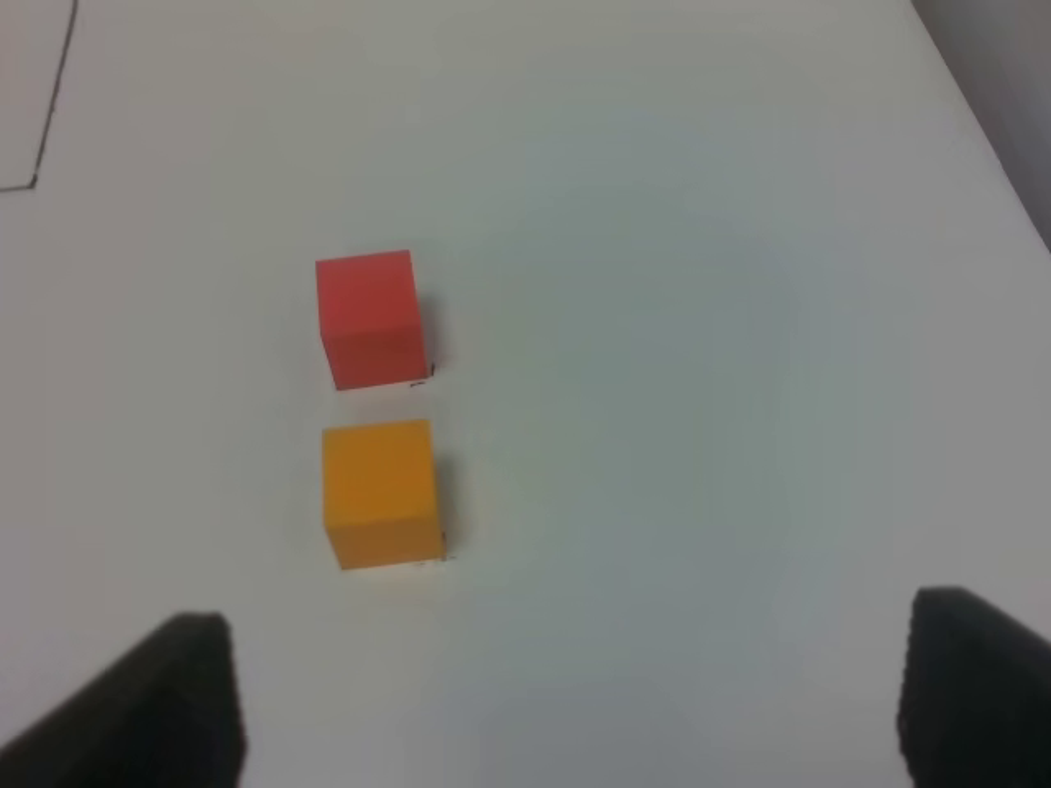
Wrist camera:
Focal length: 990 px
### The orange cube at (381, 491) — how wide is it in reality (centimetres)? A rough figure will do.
It's about 4 cm across.

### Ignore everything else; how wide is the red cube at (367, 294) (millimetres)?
I'd say 39 mm.

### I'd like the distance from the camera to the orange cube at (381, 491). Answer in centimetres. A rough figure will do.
It's roughly 35 cm from the lens.

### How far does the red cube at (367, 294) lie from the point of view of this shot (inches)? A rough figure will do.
16 in.

